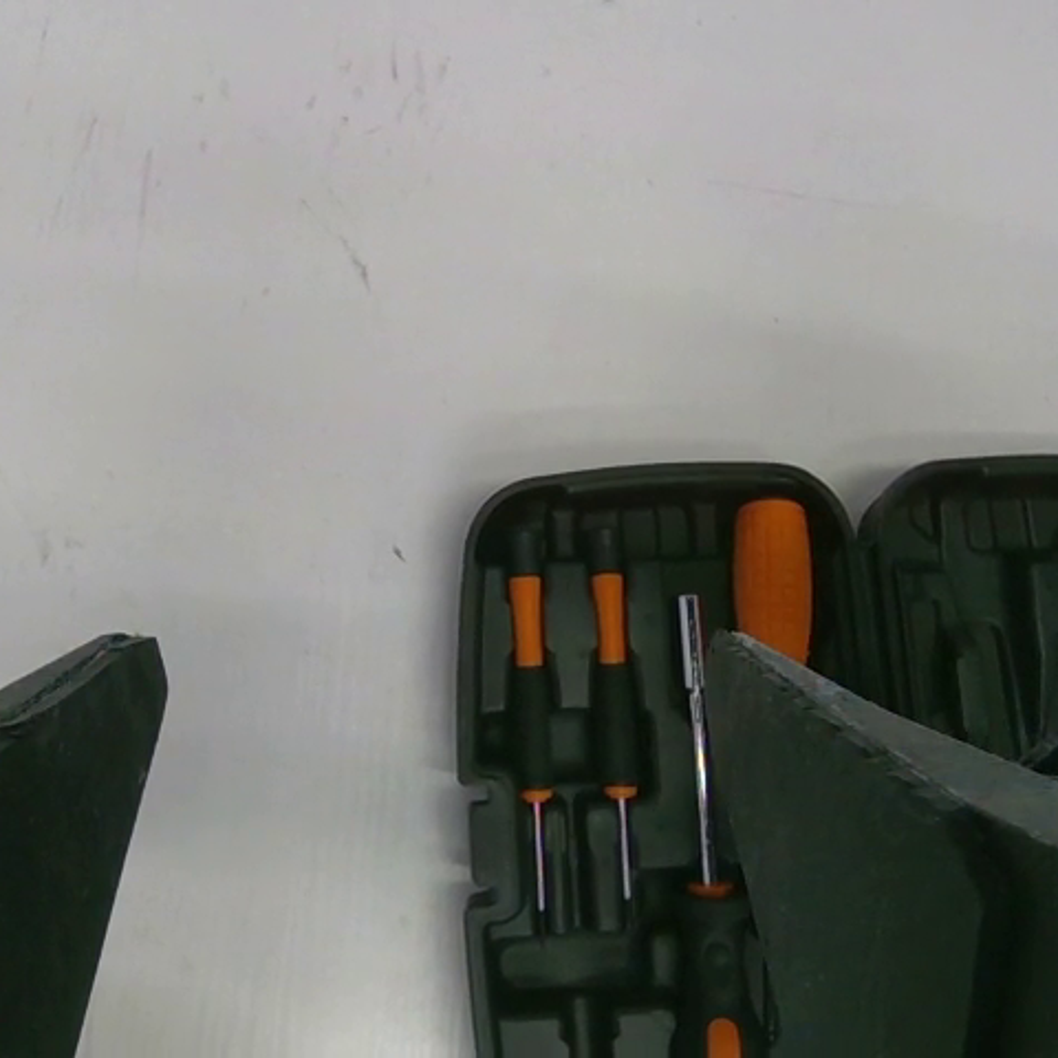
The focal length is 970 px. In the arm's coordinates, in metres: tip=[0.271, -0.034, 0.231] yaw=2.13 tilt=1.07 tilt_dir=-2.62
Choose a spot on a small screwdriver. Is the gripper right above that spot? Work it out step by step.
Small screwdriver: at (532, 695)
Where the gripper would land: (387, 712)
Error right in the image ≈ 0.050 m
Error up in the image ≈ 0.005 m
Image right, in the arm's axes = (cos(yaw), sin(yaw)) = (cos(2.13), sin(2.13)) = (-0.531, 0.848)
Image up, in the arm's axes = (-sin(yaw), cos(yaw)) = (-0.848, -0.531)
Move = error right × image right + error up × image up = 0.050 × (-0.531, 0.848) + 0.005 × (-0.848, -0.531) = (-0.031, 0.040) m
New position = tip + move = (0.271, -0.034) + (-0.031, 0.040) = (0.240, 0.006) m
Length of the move = √((-0.031)² + 0.040²) = 0.051 m
Lined up (within 0.02 m)? 0.051 ≥ 0.02, so no
